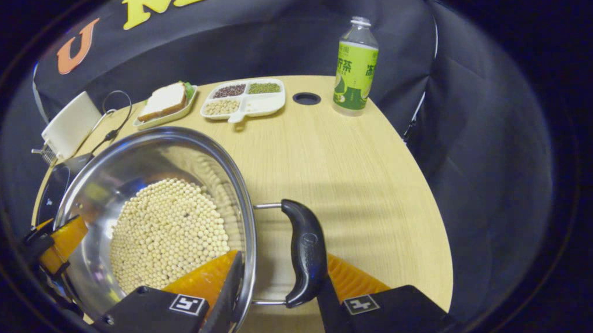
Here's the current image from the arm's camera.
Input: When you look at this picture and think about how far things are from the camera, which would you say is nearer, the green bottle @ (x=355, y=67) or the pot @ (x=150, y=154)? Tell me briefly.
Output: The pot is closest.
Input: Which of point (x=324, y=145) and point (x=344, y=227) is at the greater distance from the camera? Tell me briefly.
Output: point (x=324, y=145)
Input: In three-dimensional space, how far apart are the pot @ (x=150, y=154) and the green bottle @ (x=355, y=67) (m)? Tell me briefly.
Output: Looks like 0.318 m.
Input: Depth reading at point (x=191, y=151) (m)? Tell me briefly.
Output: About 0.157 m.
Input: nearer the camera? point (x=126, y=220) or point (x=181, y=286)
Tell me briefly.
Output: Point (x=181, y=286) is nearer.
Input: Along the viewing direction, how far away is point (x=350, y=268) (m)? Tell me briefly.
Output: Looks like 0.098 m.
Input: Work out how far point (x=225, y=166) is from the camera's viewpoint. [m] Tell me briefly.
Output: About 0.131 m from the camera.
